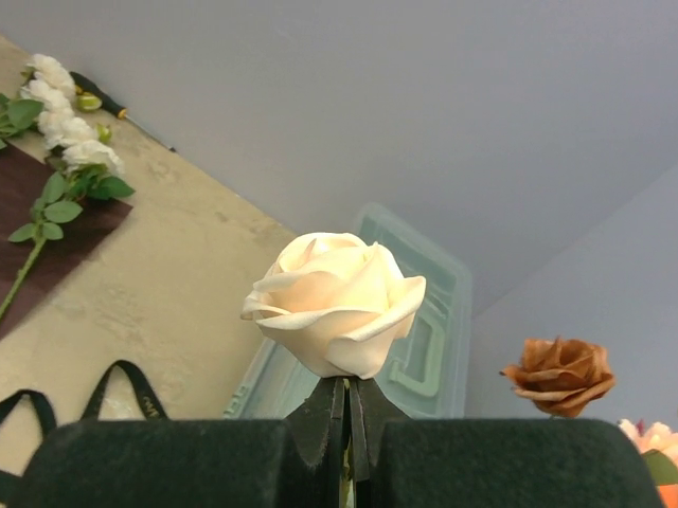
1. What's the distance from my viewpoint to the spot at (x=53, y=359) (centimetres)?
Around 51.3 cm
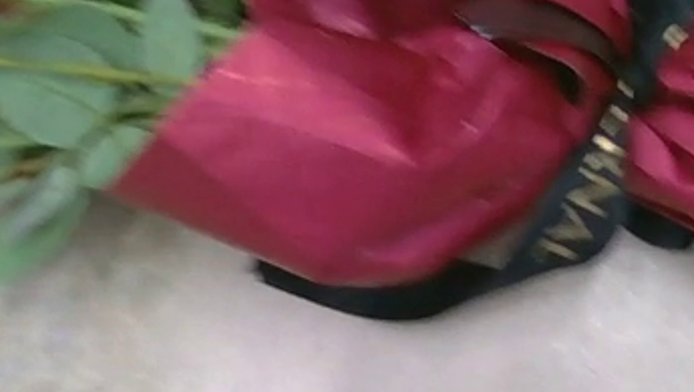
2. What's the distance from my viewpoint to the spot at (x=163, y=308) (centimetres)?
Around 28.8 cm
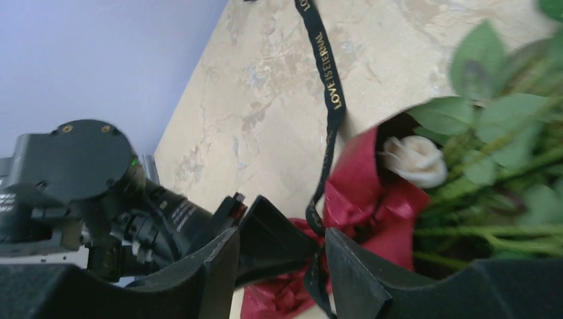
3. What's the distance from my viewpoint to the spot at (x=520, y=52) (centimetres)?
Around 21.3 cm
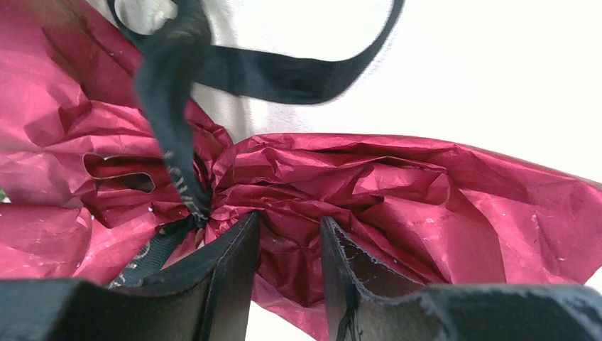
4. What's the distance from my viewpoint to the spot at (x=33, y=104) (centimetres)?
Around 13.4 cm
